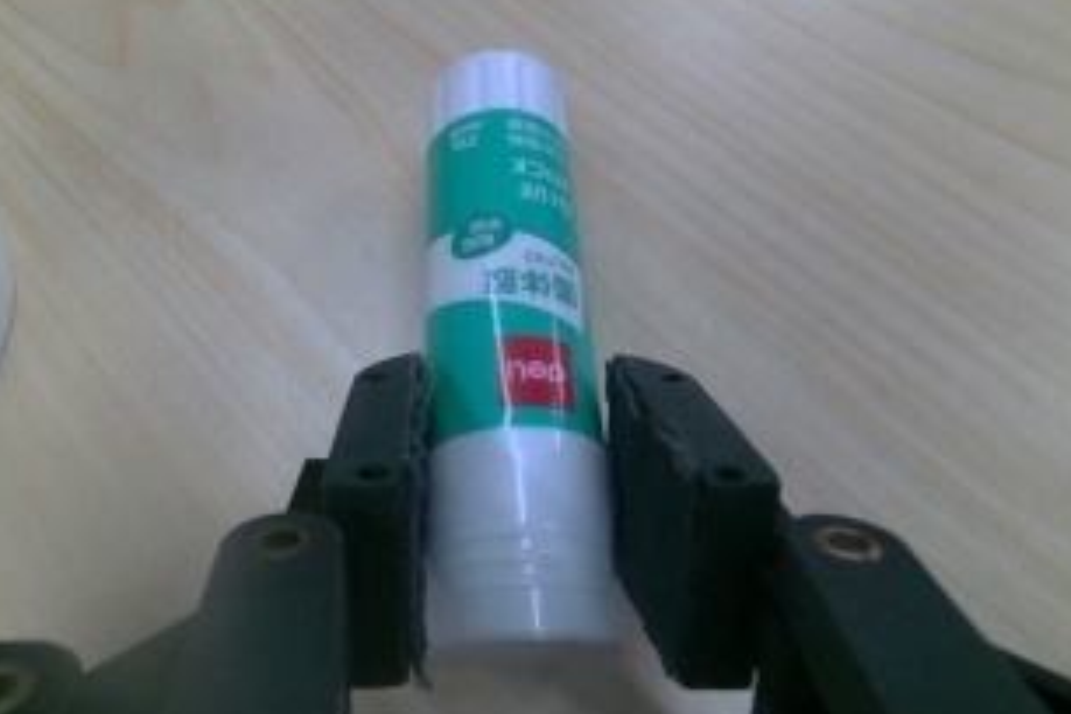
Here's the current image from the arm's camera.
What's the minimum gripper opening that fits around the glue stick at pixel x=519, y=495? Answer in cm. Around 2.0 cm across.
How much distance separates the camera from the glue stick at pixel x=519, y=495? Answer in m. Estimated at 0.084 m.
